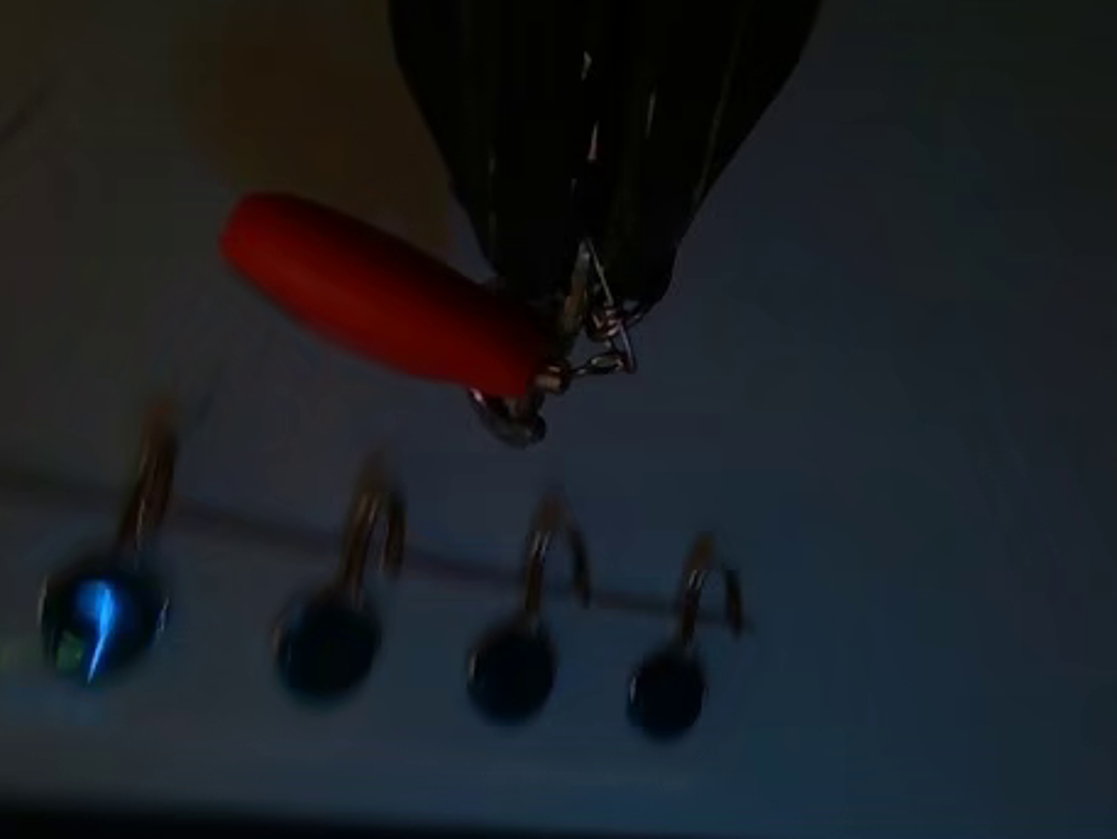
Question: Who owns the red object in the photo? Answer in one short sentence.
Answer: I can't tell from the photo who owns it.

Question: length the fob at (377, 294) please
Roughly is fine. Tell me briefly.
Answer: Best guess, 4 cm.

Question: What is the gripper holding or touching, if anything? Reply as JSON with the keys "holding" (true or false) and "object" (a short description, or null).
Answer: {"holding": true, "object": "red fob with metal links and rings"}

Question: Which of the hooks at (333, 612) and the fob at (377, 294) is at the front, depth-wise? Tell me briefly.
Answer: Should be the fob.

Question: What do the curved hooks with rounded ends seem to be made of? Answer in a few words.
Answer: Shiny metal

